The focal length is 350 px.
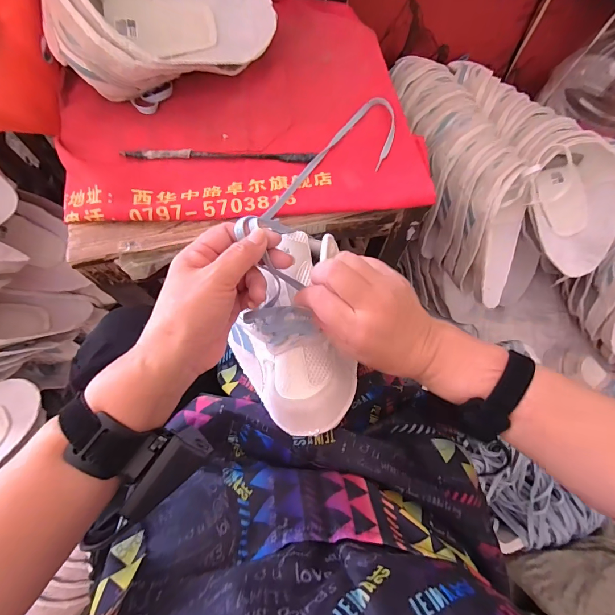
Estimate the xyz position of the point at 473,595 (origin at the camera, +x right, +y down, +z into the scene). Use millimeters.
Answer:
(91, 157, 190)

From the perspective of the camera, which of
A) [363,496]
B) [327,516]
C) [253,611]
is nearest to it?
[253,611]

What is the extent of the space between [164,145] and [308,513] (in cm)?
43.1

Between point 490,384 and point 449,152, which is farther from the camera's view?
point 449,152

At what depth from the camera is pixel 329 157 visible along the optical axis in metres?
0.43

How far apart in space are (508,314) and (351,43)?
0.67 m

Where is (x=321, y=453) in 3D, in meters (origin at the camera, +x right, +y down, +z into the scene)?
(0.013, 0.136, 0.326)

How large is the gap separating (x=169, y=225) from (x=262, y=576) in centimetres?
34.5

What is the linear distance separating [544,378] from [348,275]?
0.585ft

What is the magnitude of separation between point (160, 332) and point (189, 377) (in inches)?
1.80

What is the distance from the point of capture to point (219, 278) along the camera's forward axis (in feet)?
0.84

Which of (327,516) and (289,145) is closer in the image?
(327,516)

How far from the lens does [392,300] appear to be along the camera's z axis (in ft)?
0.90

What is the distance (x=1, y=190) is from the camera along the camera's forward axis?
533 mm

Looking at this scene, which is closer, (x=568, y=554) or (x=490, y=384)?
(x=490, y=384)

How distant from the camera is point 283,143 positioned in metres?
0.44

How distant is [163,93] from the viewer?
457mm

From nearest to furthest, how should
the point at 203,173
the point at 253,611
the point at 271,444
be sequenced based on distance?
the point at 253,611 → the point at 271,444 → the point at 203,173

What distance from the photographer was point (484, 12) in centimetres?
63.1

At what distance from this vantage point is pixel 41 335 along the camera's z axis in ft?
2.10

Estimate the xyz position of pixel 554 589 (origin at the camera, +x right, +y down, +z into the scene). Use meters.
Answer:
(0.383, 0.438, 0.541)

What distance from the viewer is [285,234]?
374mm

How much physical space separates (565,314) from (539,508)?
1.518 ft
